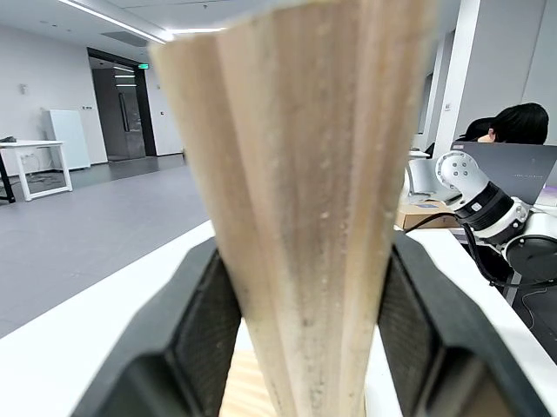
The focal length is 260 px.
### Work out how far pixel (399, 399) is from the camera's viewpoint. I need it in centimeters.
about 6.8 cm

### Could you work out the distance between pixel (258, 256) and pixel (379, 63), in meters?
about 0.047 m

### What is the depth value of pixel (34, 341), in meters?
about 0.343 m

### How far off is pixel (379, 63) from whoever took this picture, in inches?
about 1.7 in

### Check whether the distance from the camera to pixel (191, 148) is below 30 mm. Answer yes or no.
no

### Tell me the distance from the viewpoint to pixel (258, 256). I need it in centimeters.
about 6.5 cm

